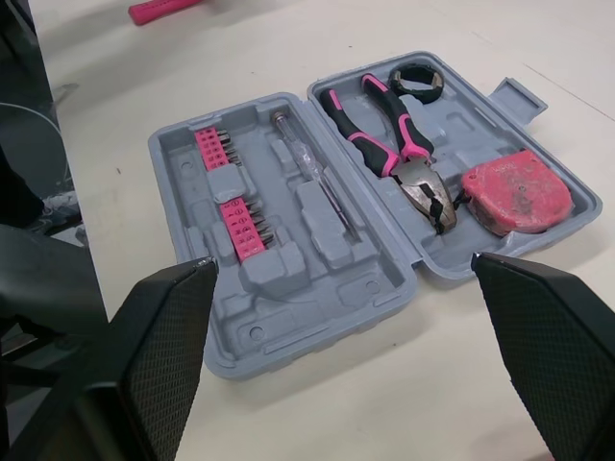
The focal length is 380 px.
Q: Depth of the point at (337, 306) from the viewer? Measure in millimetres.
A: 206mm
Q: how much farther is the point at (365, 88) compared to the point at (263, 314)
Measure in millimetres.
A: 98mm
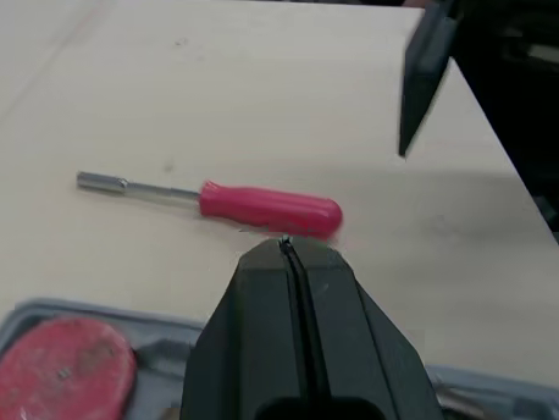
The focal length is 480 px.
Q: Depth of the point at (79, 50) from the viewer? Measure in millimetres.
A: 462mm
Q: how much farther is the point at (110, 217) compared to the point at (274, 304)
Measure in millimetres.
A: 215mm
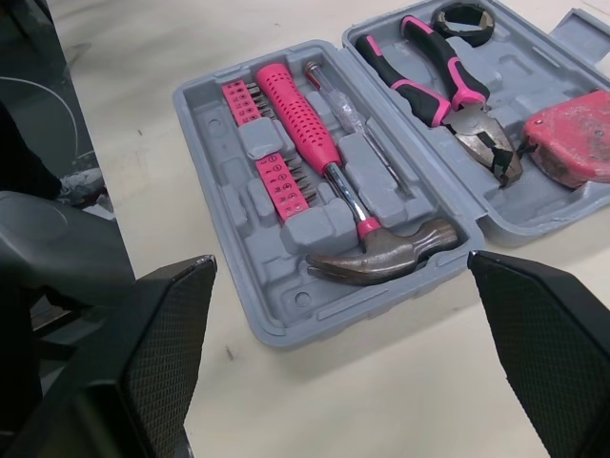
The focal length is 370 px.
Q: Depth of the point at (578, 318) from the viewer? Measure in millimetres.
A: 62mm
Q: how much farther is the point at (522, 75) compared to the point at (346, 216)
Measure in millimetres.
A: 47mm
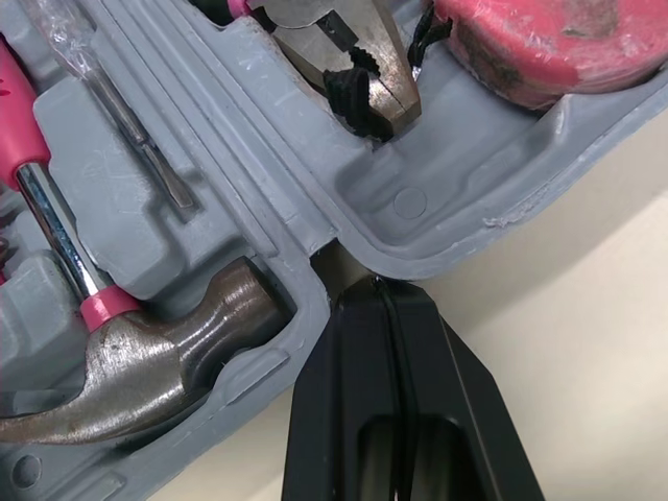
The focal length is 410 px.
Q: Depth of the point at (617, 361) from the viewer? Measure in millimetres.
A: 91mm
